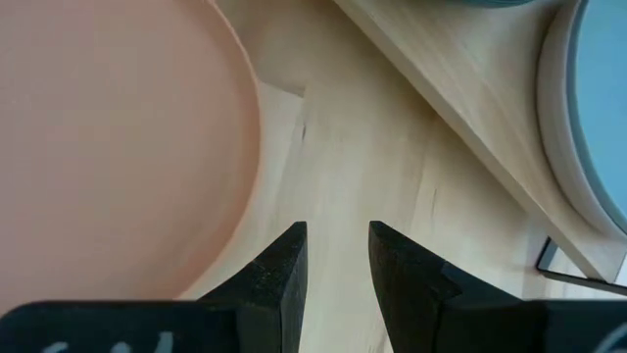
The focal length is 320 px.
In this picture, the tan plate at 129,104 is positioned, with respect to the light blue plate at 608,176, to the left.
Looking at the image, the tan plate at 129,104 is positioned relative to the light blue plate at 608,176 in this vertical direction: up.
